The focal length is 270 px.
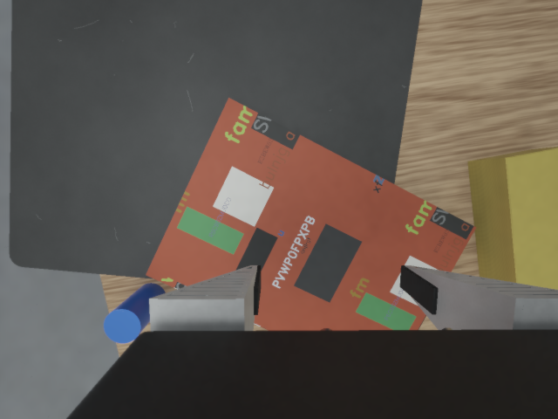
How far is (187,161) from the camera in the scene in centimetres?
22.2

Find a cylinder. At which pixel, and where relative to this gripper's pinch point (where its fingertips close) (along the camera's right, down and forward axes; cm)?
(132, 314), offset (-12.9, 3.5, 3.7)

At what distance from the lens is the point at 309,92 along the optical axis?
22.0 cm

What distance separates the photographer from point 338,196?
0.22 m

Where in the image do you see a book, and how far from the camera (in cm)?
(303,230), 21.8 cm

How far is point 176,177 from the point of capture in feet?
0.73

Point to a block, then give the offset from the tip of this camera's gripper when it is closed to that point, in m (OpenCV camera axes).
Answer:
[517, 216], offset (0.146, -0.031, 0.050)

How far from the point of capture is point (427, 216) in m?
0.22

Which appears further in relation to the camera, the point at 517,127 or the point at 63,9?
the point at 517,127

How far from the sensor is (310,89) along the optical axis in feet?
0.72

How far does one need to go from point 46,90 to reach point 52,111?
16mm

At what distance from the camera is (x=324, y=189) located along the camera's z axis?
21.6 centimetres

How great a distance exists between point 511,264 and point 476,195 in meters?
0.06

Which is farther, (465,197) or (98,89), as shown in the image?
(465,197)

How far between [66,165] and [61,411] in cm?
61.2

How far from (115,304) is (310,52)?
26.4cm

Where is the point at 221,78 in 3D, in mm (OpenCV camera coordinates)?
(-45, -104, 216)

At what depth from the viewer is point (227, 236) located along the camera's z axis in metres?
0.22

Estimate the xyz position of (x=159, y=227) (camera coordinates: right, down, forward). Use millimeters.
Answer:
(-99, 15, 227)
